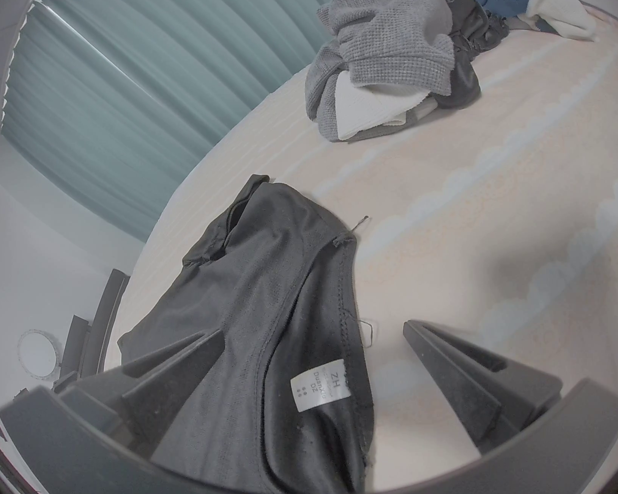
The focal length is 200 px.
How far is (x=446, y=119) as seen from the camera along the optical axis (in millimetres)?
121

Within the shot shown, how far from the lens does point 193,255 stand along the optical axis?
23.6 centimetres

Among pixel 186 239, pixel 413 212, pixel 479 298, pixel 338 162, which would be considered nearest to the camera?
pixel 479 298

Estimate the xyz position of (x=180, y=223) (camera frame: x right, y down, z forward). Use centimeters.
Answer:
(-35.1, -6.0, 47.8)

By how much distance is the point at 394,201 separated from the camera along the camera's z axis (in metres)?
0.121

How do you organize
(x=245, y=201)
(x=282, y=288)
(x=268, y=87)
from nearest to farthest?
(x=282, y=288) < (x=245, y=201) < (x=268, y=87)

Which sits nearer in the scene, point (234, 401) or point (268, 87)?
point (234, 401)

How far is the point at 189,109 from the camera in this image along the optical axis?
3.372ft

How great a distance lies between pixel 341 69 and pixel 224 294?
27.9 centimetres

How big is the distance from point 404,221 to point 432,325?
6.0 cm

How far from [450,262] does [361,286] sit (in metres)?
0.049

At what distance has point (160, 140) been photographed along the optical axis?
3.760 feet

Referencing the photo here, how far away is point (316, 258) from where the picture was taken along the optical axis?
0.124m

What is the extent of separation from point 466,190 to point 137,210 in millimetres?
2421

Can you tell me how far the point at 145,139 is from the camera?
3.629ft

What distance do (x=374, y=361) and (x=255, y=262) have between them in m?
0.115

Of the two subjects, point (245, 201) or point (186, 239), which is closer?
point (245, 201)

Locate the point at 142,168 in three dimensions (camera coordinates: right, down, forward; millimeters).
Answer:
(-1426, -646, 1277)

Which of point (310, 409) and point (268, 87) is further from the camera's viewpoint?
point (268, 87)

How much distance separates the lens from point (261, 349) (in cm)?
11.7

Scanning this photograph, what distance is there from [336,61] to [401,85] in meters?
0.116

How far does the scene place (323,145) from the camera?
0.206 metres

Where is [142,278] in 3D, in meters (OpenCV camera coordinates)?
(-0.568, 0.115, 0.546)
